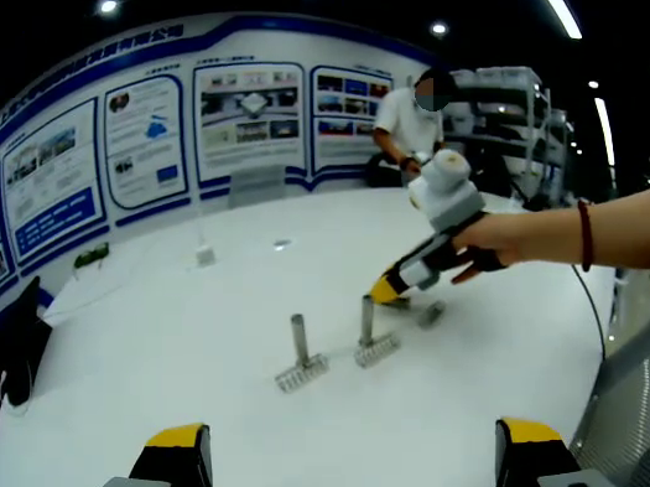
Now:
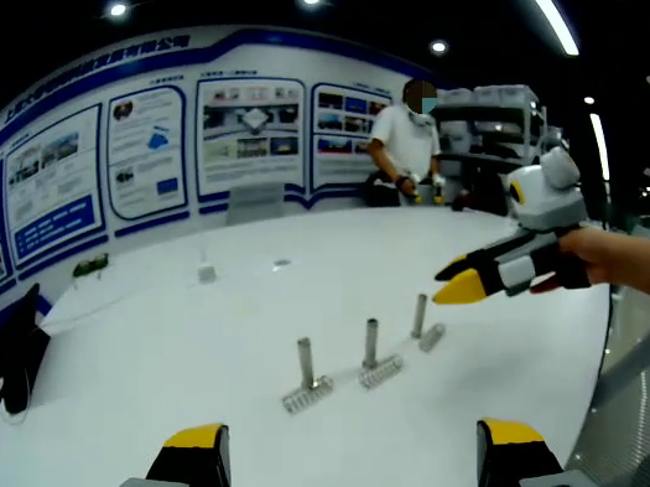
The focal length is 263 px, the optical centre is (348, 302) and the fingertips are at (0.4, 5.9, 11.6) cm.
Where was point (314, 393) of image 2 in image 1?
[309, 372]
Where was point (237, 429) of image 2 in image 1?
[230, 410]
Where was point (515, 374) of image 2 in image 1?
[515, 354]
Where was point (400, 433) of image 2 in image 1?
[396, 413]
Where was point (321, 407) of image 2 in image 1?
[315, 385]
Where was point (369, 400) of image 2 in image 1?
[365, 379]
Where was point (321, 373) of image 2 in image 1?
[315, 351]
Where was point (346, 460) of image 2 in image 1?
[339, 440]
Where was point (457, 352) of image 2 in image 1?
[456, 330]
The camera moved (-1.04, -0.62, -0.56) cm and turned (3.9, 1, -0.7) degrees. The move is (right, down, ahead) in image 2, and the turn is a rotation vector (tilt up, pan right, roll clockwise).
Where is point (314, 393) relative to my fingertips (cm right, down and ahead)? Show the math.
In image 1: (309, 372)
Lens distortion: small
Without the rotation = (309, 372) rotated by (-3.9, -1, 0.7) degrees = (302, 391)
Parallax in x = 302 - 314 = -12 px
Pixels from centre = 302 - 348 = -46 px
Depth = (focal length · move right - pixels from centre · move ahead) / parallax = (263 · (-1.04) - (-46) · (-0.56)) / (-12) = (-273.52 - 25.76) / (-12) = -299.28 / (-12) = 24.9 cm
Right of the camera ≈ -3.4 cm
Down from the camera ≈ 9.1 cm
Offset = (right, down, depth) - fingertips = (-3.4, 9.1, 24.9) - (0.4, 5.9, 11.6) = (-3.8, 3.2, 13.3) cm
Between the fingers? no
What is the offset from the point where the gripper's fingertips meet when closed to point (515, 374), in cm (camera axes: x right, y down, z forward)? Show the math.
In image 1: (515, 354)
Lens distortion: too large to triangulate
Depth by eye ≈ 25.9 cm
Right of the camera ≈ 19.9 cm
Down from the camera ≈ 8.6 cm
Offset = (right, down, depth) - fingertips = (19.9, 8.6, 25.9) - (0.4, 5.9, 11.6) = (19.5, 2.7, 14.3) cm
Between the fingers? no
